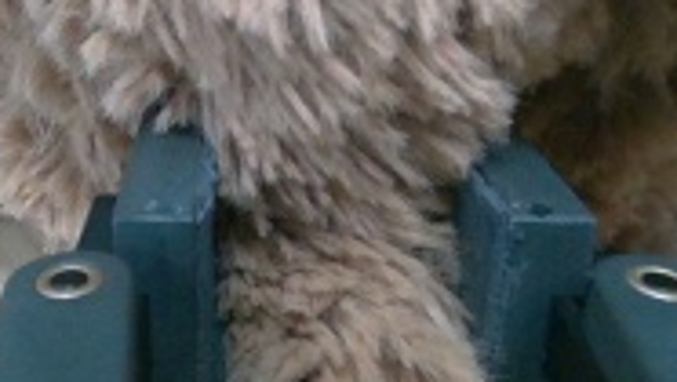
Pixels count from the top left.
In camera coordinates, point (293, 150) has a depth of 8.3 cm.
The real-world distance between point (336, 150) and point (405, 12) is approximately 1.6 cm.
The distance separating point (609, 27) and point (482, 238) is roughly 2.9 cm.
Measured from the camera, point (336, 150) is 8.3 cm away.
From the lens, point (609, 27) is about 9.1 cm away.
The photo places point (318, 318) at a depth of 8.3 cm.
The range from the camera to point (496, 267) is 8.0 cm.
